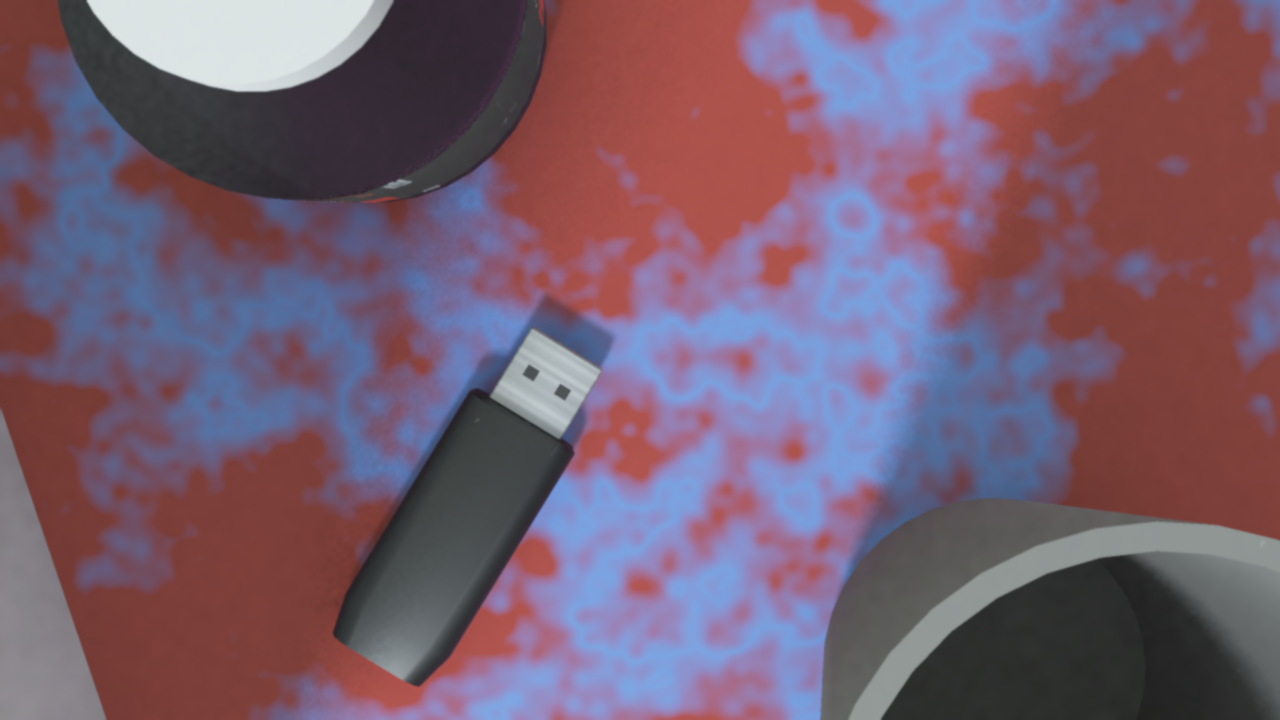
How far is the spot at column 408, row 25 from the USB stick at column 466, row 512?
A: 6.0cm
B: 11.9cm
-> B
What is the distance between the camera and the spot at column 334, row 85?
A: 3.0cm
B: 6.0cm
C: 12.1cm
D: 24.3cm
-> D
Range to the USB stick at column 466, row 512?
A: 35.0cm
B: 16.6cm
-> A
distance from camera to the spot at column 231, row 18?
A: 13.3cm
B: 22.2cm
C: 37.2cm
-> B
